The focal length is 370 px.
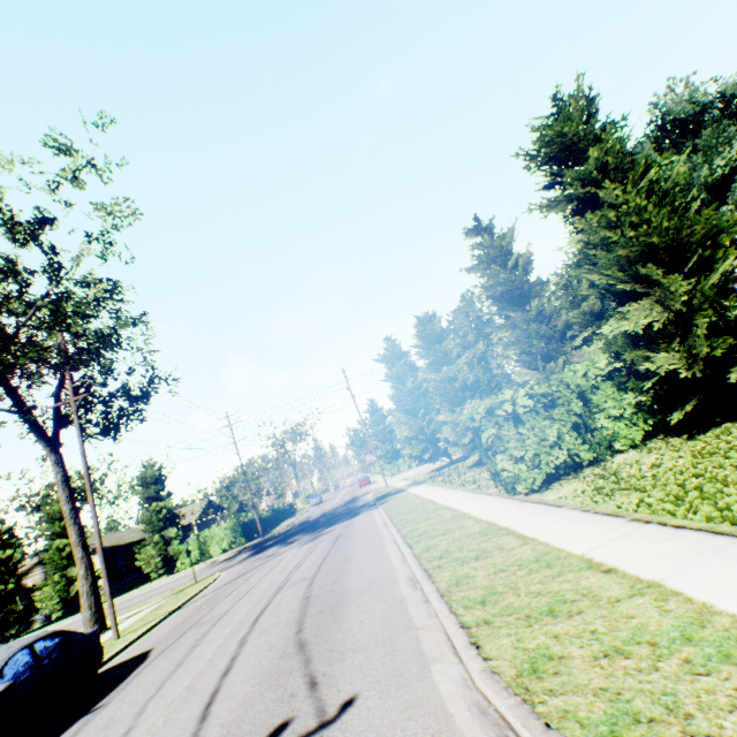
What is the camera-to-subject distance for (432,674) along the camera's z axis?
398 cm

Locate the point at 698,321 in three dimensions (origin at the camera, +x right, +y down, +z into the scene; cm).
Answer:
(688, -97, 768)

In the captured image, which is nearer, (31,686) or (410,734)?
(410,734)

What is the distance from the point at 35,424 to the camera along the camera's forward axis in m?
17.5

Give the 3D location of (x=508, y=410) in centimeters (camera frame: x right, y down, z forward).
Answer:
(383, 115, 1008)

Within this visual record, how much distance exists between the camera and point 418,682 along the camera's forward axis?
3939mm

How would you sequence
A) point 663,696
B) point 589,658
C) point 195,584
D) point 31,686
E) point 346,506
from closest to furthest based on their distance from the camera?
point 663,696
point 589,658
point 31,686
point 195,584
point 346,506

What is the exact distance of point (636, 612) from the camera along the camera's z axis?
3473 millimetres

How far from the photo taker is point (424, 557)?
7805mm

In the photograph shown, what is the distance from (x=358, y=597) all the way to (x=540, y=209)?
437 inches

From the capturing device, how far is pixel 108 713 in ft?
21.4

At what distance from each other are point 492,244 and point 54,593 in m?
43.7

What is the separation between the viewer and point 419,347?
23000 millimetres

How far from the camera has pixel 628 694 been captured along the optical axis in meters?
2.64

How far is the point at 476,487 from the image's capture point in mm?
14289

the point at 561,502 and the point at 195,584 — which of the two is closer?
the point at 561,502

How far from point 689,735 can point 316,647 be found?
5030 mm

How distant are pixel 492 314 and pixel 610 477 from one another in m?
12.5

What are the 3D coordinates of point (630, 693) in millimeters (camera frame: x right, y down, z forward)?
(1876, 2329, 2639)

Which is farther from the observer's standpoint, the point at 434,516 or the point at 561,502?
the point at 434,516

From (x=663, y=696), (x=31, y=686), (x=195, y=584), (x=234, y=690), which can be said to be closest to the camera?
(x=663, y=696)

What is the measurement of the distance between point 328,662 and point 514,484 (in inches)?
268

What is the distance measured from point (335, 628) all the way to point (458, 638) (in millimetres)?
2906
